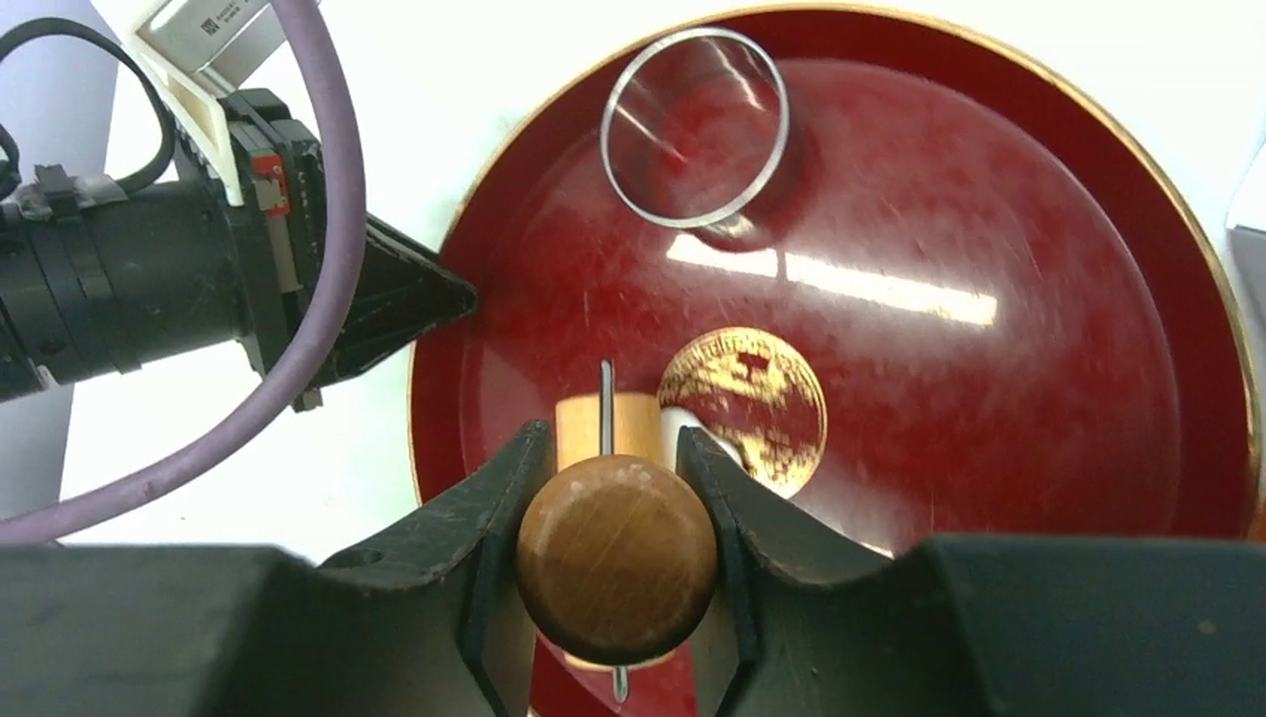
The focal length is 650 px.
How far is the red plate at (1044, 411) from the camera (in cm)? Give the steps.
Actual size ≈ 28.1 cm
Edge pixels: (450, 232), (1237, 319)
Size in pixels = √((1237 − 450)² + (319 − 232)²) = 792 px
Distance = focal length × actual size ÷ size in pixels = 650 × 28.1 ÷ 792 = 23.1 cm
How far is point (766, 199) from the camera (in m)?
0.25
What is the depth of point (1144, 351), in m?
0.20
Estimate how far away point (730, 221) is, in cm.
25.8
